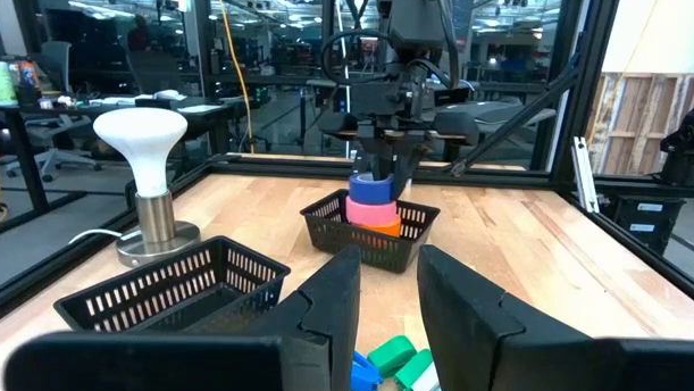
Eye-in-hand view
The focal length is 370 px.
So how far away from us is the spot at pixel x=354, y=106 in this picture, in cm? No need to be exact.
40 cm

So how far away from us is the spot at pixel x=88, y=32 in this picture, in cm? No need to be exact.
328 cm

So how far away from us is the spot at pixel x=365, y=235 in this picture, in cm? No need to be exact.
44 cm

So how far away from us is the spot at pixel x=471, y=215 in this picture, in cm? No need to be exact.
62 cm

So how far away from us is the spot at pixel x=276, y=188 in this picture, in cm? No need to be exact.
73 cm

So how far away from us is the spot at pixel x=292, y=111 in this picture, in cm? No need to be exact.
369 cm

